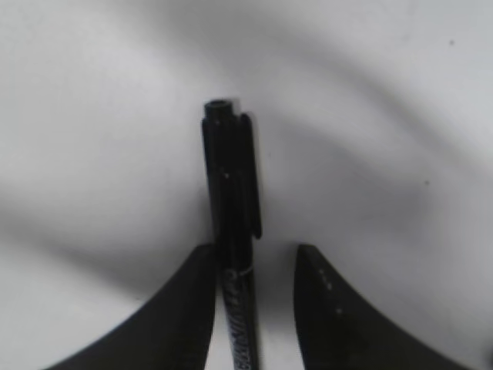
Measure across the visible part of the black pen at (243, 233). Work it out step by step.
True size: about 1.5 cm
Edge pixels: (214, 237), (261, 232)
Size in the image = sqrt((261 - 214)^2 + (237 - 232)^2) = 47 px
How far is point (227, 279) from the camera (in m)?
0.113
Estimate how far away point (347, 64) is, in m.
0.100
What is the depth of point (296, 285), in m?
0.114
